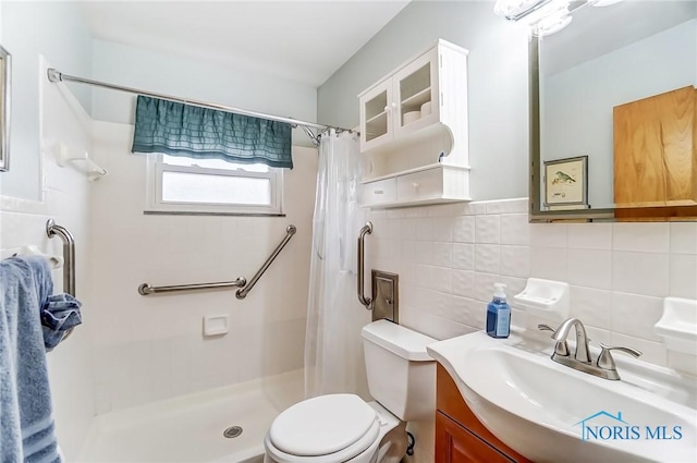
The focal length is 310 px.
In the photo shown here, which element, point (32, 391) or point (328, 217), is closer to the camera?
point (32, 391)

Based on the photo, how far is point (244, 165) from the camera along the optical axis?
2146 millimetres

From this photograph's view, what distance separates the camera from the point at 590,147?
0.89 m

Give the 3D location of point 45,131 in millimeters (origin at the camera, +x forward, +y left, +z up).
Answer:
(1164, 1148, 379)

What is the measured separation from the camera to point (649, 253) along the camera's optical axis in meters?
0.77

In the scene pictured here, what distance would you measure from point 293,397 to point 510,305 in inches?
64.8

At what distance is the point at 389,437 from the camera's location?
1.31 m

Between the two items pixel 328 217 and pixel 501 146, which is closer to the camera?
pixel 501 146

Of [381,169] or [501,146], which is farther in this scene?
[381,169]

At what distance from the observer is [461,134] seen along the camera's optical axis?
1.24 meters

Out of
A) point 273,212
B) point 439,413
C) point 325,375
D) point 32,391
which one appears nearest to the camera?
point 32,391

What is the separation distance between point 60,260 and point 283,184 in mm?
1416

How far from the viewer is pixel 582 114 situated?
2.98ft

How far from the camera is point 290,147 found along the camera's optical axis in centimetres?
225

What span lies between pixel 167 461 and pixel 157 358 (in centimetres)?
58

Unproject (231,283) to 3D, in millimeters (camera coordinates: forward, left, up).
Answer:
(2080, 792, -354)

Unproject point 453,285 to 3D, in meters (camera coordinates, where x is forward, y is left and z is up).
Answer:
(1.28, -0.44, -0.23)

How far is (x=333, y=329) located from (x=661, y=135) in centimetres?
155

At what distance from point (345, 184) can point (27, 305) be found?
4.56 feet

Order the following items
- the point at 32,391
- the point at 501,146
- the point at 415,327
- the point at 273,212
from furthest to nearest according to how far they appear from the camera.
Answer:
1. the point at 273,212
2. the point at 415,327
3. the point at 501,146
4. the point at 32,391

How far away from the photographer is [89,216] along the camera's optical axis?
1.72 metres

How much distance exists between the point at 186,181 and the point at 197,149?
0.22 m

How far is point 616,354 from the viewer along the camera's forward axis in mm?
820
